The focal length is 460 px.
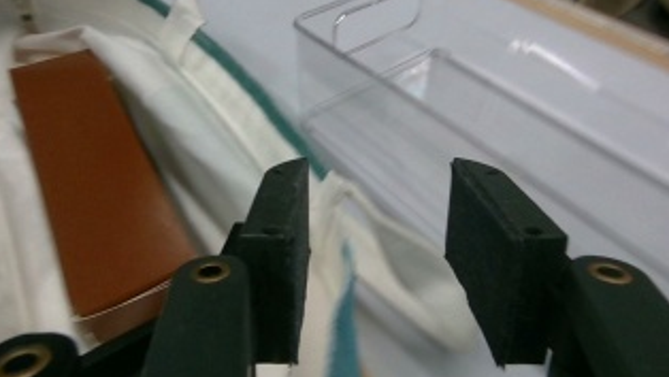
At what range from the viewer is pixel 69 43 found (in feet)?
0.96

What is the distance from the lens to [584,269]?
0.07m

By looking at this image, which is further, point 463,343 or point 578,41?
point 578,41

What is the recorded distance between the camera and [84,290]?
0.582 ft

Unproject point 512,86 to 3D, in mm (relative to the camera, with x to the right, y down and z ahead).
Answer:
(139, -80, 357)

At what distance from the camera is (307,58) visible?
26.9 centimetres

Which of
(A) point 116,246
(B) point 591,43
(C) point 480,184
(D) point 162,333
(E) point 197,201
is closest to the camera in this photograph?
(D) point 162,333

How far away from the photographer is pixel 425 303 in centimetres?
20.2

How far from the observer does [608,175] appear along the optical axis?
0.29 metres

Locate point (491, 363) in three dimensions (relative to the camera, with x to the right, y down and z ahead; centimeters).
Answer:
(7.1, 7.9, 21.3)

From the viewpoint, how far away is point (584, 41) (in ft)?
1.33

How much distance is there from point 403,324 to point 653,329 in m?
0.17

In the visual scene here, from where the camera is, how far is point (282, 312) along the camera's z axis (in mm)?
77

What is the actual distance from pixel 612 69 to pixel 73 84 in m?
0.40

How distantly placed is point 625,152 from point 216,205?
26.9cm

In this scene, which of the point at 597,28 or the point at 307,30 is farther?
the point at 597,28

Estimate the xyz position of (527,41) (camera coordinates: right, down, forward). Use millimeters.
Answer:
(170, -130, 399)

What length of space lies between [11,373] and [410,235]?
0.499 ft

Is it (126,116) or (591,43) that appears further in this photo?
(591,43)

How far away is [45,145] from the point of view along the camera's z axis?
0.746ft

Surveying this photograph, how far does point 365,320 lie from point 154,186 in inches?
4.61

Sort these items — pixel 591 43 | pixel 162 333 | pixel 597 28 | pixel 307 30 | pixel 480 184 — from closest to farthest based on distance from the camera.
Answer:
pixel 162 333
pixel 480 184
pixel 307 30
pixel 591 43
pixel 597 28

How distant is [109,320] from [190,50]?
0.18 metres
